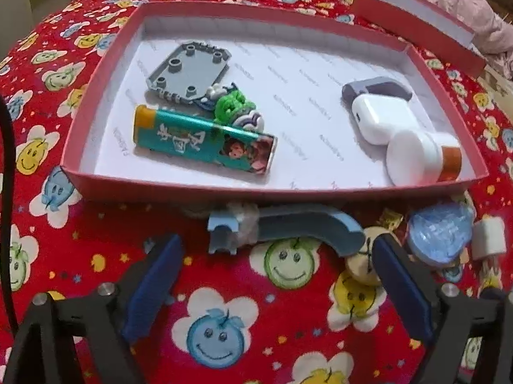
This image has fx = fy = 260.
### Check which of the teal tube near (206, 140) and the red tray near (244, 190) is farther from the camera.
The teal tube.

### Before I pick it up, is the teal tube near (206, 140) wider than 10 mm?
Yes.

